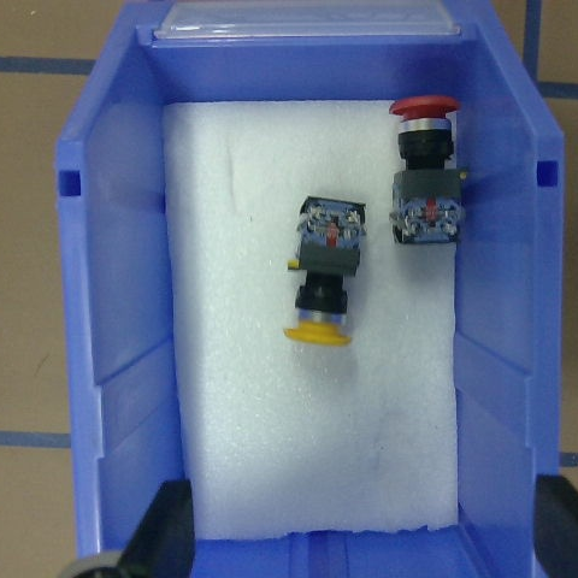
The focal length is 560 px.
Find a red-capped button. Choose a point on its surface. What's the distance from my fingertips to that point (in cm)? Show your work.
Where the fingertips would meet: at (358, 491), depth: about 16.0 cm
Red-capped button: at (434, 105), depth: about 30.1 cm
Forward = object depth - fingertip depth = 30.1 - 16.0 = 14.1 cm
Right of the fingertips: about 5.2 cm
Down from the fingertips: about -15.8 cm
Straight-line distance = sqrt(forward^2 + right^2 + down^2) = sqrt(14.1^2 + 5.2^2 + (-15.8)^2) = 21.8 cm
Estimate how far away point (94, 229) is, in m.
0.234
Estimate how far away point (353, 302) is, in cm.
32.0
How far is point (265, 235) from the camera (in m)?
0.312
